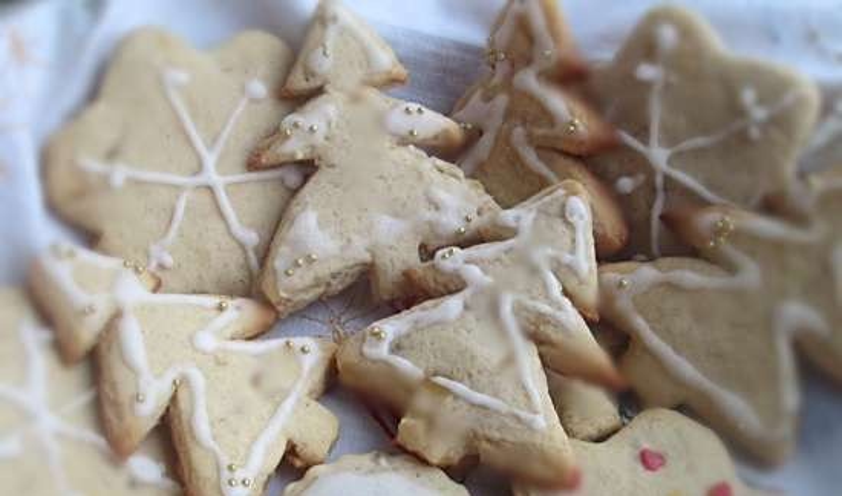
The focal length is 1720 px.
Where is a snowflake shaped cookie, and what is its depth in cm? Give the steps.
Position in the image: (178, 161)
Edge pixels: (166, 290), (193, 51)
Size in the image = sqrt((193 - 166)**2 + (290 - 51)**2) = 241 px
Physical size ~ 6.6 cm
Depth = focal length * physical size / size in the image = 1720 * 6.6 / 241 = 47.1 cm
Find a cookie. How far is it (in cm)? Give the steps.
Position in the image: (490, 342)
Edge pixels: (420, 455), (585, 192)
Size in the image = sqrt((585 - 420)**2 + (455 - 192)**2) = 310 px
Physical size ~ 8.4 cm
Depth = focal length * physical size / size in the image = 1720 * 8.4 / 310 = 46.6 cm
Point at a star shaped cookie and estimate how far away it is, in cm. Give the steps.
Position in the image: (695, 126)
Edge pixels: (616, 190), (772, 65)
Size in the image = sqrt((772 - 616)**2 + (190 - 65)**2) = 200 px
Physical size ~ 5.5 cm
Depth = focal length * physical size / size in the image = 1720 * 5.5 / 200 = 47.3 cm
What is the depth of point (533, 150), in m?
0.494
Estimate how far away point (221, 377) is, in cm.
46.4
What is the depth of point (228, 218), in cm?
48.2
